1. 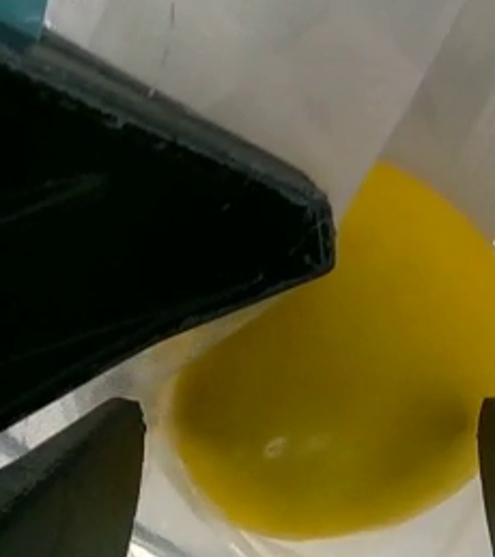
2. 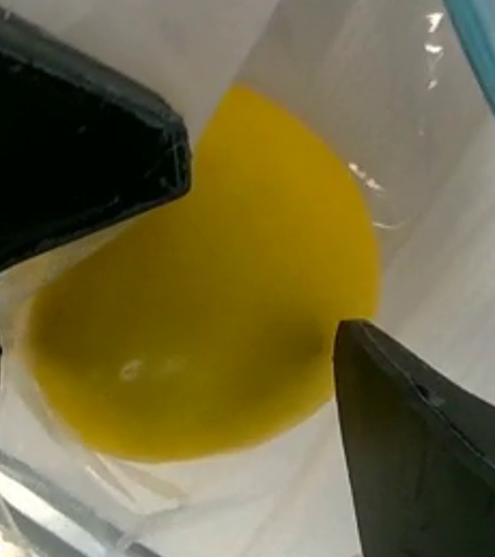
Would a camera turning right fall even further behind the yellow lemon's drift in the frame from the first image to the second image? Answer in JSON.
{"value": "yes"}
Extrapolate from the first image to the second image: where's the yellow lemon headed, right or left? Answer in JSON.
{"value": "left"}
